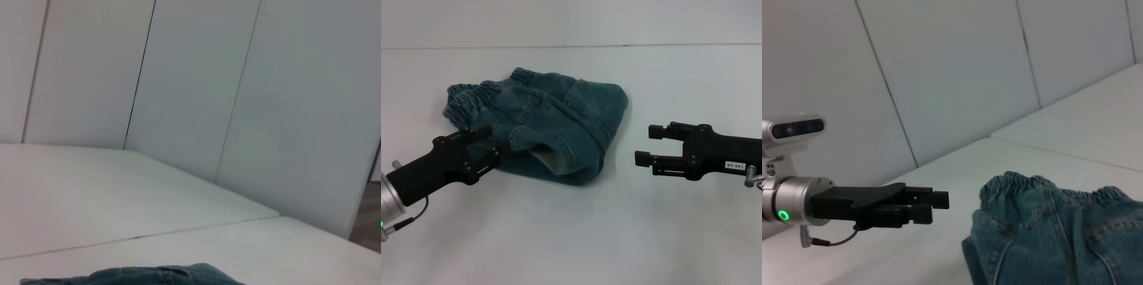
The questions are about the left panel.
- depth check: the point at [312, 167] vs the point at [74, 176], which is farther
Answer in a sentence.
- Between the point at [312, 167] and the point at [74, 176], the one lying at greater depth is the point at [312, 167].
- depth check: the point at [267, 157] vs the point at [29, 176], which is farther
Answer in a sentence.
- Between the point at [267, 157] and the point at [29, 176], the one lying at greater depth is the point at [267, 157].
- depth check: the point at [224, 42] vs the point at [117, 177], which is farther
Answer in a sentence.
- Between the point at [224, 42] and the point at [117, 177], the one lying at greater depth is the point at [224, 42].
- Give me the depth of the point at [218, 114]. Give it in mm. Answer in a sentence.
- Looking through the camera, the point at [218, 114] is about 1170 millimetres away.
